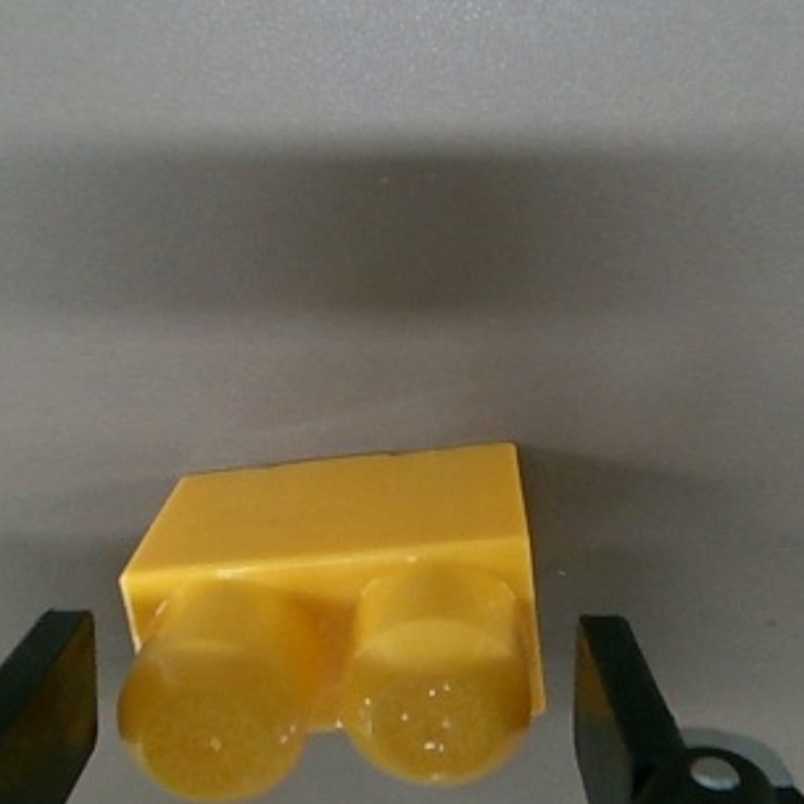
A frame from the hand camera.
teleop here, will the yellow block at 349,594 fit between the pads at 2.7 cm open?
No.

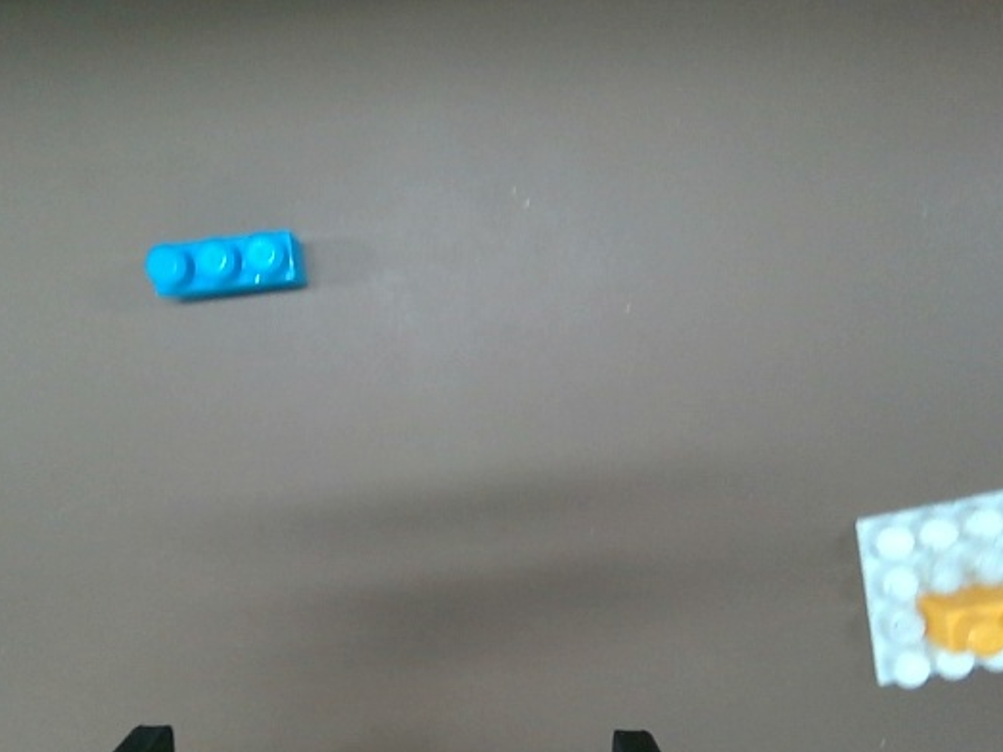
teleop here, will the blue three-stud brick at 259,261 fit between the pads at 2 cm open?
No.

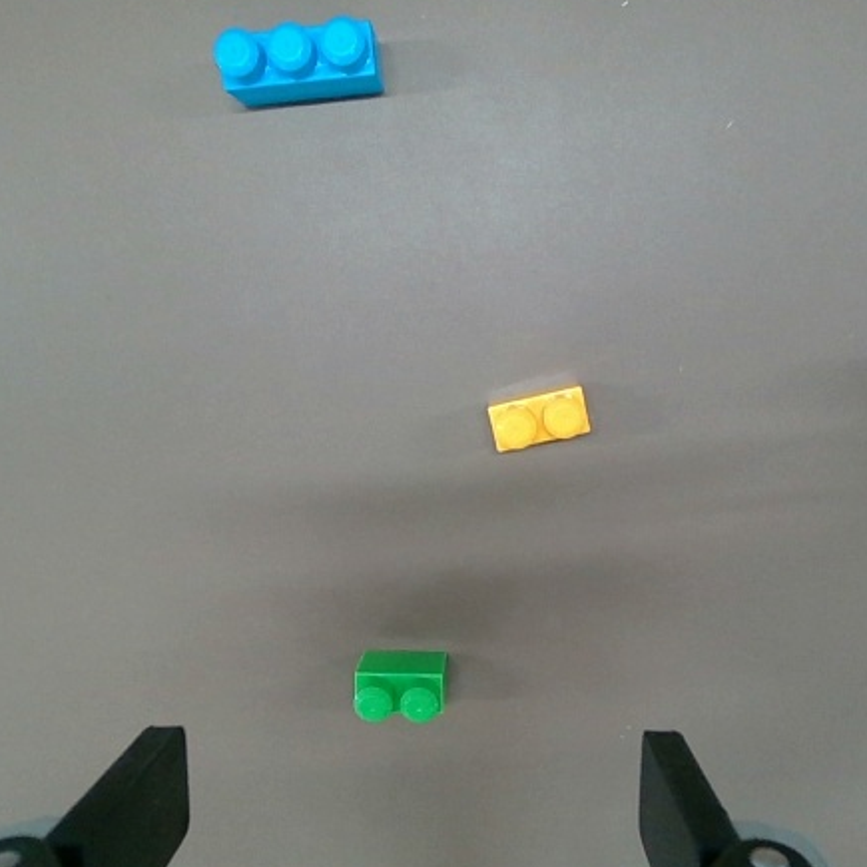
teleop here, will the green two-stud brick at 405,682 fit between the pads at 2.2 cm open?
No.

